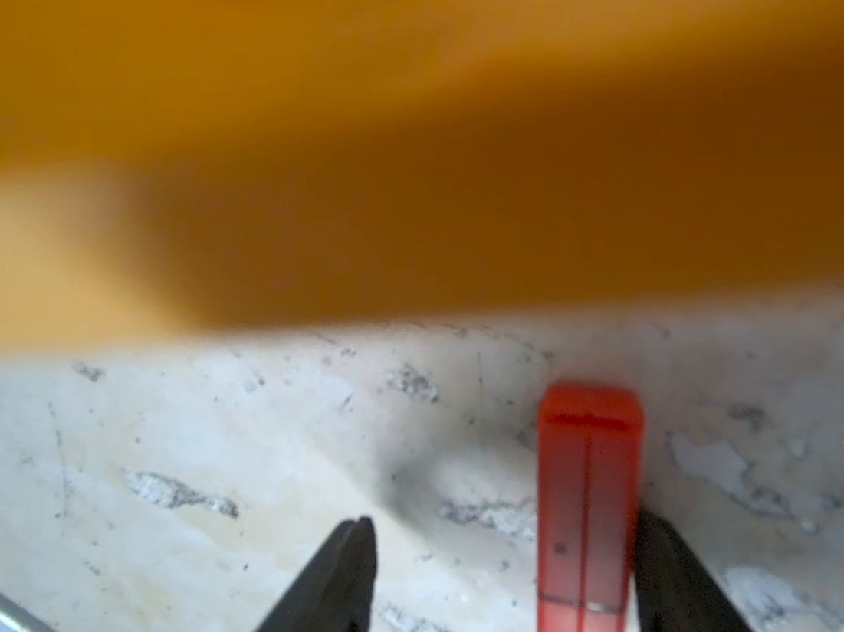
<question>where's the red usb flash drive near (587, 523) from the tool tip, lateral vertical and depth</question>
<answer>Right by 0.012 metres, up by 0.015 metres, back by 0.005 metres</answer>
